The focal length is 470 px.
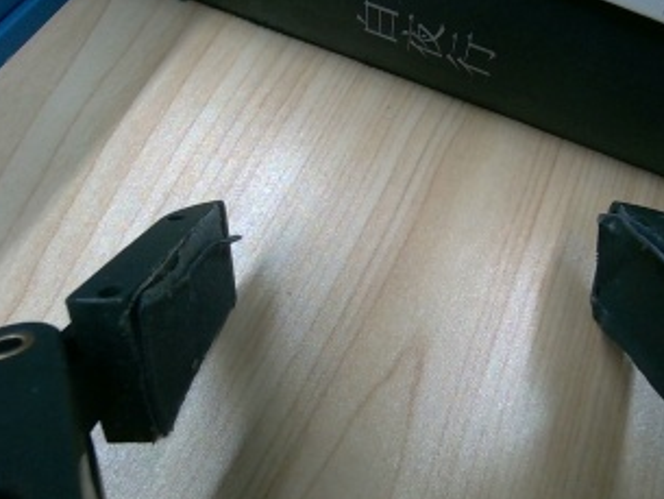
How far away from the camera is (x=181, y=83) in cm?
13.0

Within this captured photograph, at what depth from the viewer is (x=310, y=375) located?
96 mm

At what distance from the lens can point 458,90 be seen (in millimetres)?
113

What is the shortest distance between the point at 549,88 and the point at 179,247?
3.21 inches

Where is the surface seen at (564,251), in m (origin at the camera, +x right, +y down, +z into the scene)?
(0.052, 0.000, 0.101)

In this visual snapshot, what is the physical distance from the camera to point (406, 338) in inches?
3.84

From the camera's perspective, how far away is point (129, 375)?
6.4 centimetres

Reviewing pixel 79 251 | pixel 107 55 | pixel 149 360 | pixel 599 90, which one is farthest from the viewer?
pixel 107 55

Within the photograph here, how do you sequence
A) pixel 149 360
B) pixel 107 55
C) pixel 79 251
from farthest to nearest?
pixel 107 55, pixel 79 251, pixel 149 360

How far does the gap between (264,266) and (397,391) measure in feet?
0.128

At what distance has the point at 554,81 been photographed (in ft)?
0.314

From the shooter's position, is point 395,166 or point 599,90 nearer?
point 599,90

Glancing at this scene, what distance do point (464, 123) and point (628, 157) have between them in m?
0.040

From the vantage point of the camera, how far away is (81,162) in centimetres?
12.2

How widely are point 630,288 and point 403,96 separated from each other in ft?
0.241

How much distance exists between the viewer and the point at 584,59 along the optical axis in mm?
87

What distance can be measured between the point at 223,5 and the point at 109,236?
0.231 feet

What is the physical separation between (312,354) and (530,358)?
4.5 cm

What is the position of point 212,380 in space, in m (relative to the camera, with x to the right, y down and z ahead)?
(-0.024, 0.026, 0.098)

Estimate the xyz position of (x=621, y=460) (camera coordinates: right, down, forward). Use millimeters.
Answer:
(55, 40, 84)

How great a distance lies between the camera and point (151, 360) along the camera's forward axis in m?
0.064

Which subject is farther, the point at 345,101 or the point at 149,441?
the point at 345,101

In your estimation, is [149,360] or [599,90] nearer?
[149,360]
